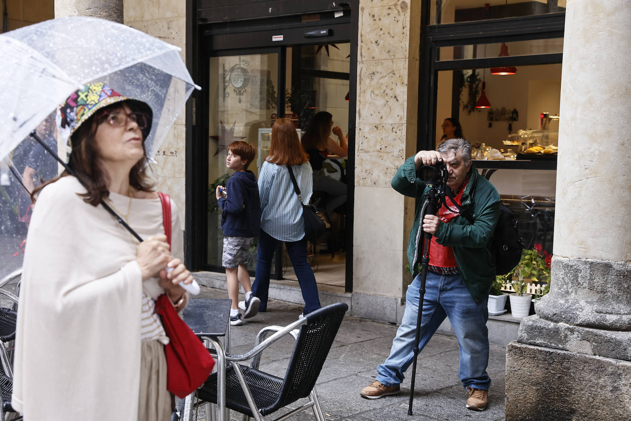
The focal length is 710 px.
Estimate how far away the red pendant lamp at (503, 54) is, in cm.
828.1
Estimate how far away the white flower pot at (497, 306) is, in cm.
656.6
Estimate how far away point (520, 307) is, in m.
6.461
